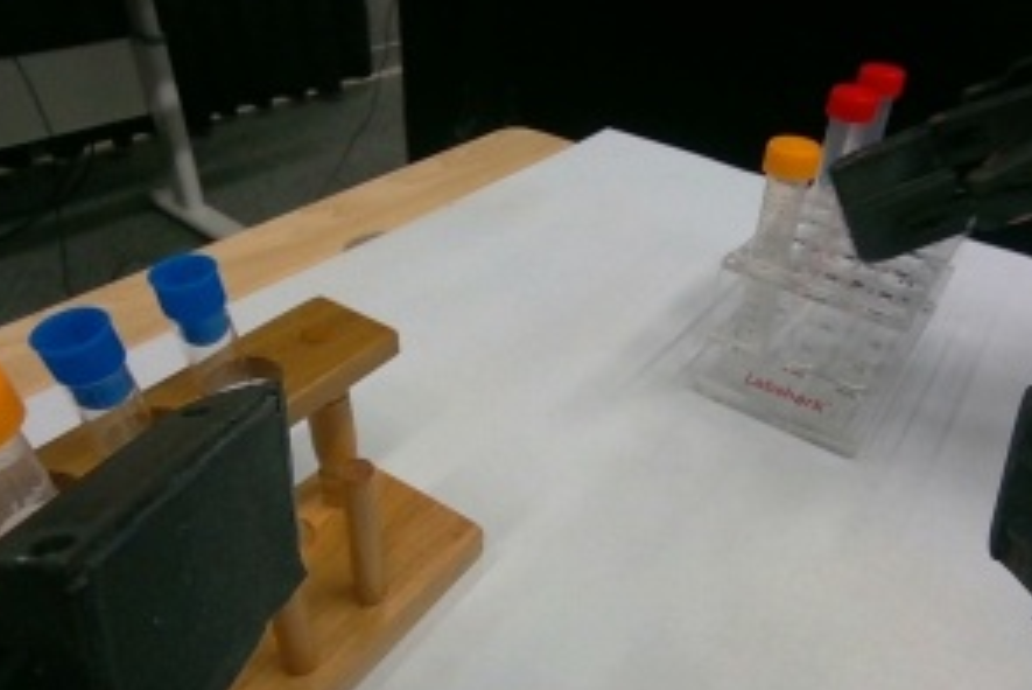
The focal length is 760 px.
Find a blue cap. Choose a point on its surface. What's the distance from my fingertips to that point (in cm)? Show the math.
Where the fingertips would meet: at (637, 440), depth ≈ 11.4 cm
Blue cap: at (183, 278), depth ≈ 19.2 cm
Ahead = object depth - fingertip depth = 19.2 - 11.4 = 7.8 cm
Right of the fingertips ≈ -10.8 cm
Down from the fingertips ≈ -3.6 cm
Distance = √(ahead² + right² + down²) = √(7.8² + (-10.8)² + (-3.6)²) = 13.8 cm
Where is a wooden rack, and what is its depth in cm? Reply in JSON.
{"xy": [379, 562], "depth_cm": 23.5}
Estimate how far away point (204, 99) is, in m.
2.15
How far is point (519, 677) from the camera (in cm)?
24.3
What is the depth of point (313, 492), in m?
0.28
